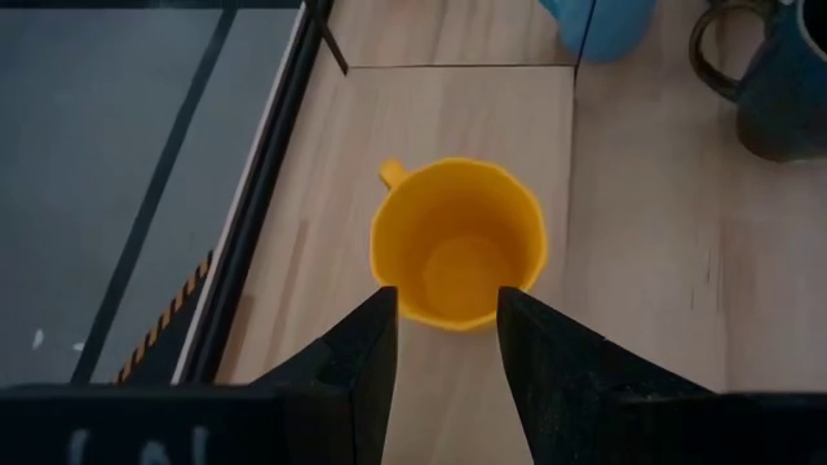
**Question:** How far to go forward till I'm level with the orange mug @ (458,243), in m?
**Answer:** Something like 0.173 meters.

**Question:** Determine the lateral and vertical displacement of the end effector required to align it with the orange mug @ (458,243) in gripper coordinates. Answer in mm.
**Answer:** Move 18 millimeters to the right and 48 millimeters down.

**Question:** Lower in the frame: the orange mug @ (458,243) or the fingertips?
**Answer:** The fingertips are lower in the frame.

